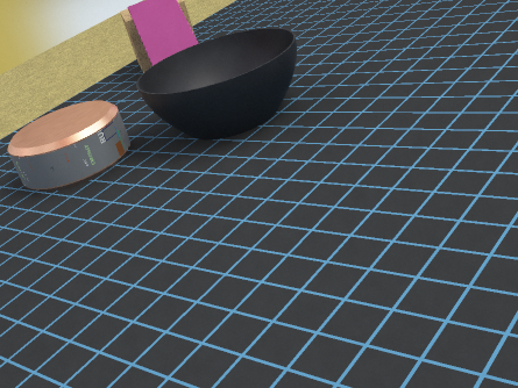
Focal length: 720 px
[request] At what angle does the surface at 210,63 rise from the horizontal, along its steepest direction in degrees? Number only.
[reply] 68
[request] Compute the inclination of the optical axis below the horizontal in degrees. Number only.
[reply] 26
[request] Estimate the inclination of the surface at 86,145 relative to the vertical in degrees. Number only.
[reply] 0
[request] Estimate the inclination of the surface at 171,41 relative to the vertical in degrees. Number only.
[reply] 64
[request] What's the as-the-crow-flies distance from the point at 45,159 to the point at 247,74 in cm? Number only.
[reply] 15
